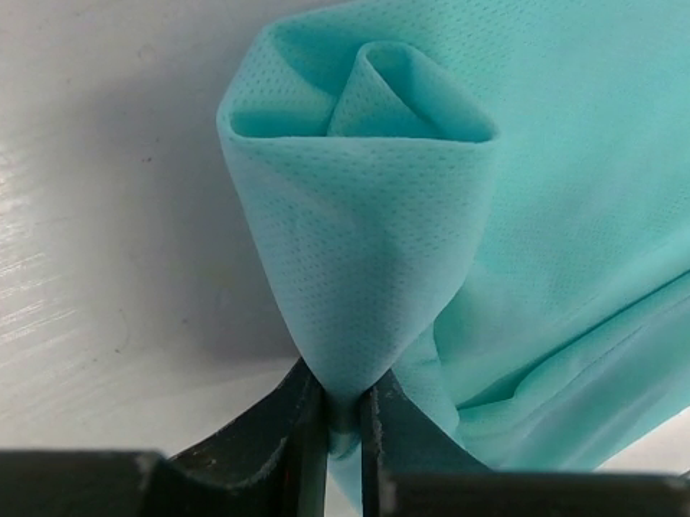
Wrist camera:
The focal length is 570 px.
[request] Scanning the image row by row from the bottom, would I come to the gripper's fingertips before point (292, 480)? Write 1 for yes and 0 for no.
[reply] 0.
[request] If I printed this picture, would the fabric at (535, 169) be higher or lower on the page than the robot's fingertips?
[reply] In the picture, the fabric at (535, 169) appears higher than the robot's fingertips.
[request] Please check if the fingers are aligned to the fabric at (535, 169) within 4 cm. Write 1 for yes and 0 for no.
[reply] 0
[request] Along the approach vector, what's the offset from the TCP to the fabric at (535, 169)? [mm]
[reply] The fabric at (535, 169): 32 mm.
